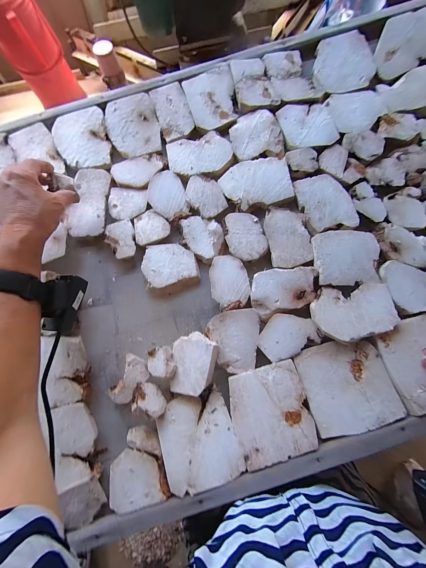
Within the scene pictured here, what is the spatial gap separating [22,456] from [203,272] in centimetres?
27.6

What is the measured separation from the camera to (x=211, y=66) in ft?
1.33

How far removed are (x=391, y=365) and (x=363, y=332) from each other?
5.2 cm

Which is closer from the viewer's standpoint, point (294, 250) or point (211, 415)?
point (211, 415)

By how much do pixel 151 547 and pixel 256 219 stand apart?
140.2cm

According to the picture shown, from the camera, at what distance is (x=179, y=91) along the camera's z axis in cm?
40.0

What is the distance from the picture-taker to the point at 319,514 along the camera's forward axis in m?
0.22

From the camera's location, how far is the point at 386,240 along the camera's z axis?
330 millimetres

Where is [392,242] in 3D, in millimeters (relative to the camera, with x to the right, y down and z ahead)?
(272, -64, 329)

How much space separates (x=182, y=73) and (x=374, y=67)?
35.8 cm

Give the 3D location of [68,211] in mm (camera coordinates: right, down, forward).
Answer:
(-247, -125, 372)

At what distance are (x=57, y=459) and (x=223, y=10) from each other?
101.9cm

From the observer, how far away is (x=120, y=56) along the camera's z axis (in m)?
0.73

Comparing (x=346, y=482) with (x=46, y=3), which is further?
(x=46, y=3)

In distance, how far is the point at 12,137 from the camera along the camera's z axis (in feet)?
1.29

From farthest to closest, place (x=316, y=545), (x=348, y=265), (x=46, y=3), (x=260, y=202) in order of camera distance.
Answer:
(x=46, y=3), (x=260, y=202), (x=348, y=265), (x=316, y=545)

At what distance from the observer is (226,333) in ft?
1.04

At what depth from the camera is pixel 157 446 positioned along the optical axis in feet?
0.95

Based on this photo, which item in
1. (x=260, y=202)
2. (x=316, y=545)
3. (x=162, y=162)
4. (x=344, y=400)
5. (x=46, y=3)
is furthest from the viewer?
(x=46, y=3)

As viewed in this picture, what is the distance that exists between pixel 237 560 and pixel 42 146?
61.0 centimetres

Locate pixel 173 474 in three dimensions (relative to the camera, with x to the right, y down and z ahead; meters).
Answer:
(-0.050, 0.240, 0.273)

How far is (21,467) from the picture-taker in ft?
0.53

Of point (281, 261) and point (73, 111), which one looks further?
point (73, 111)
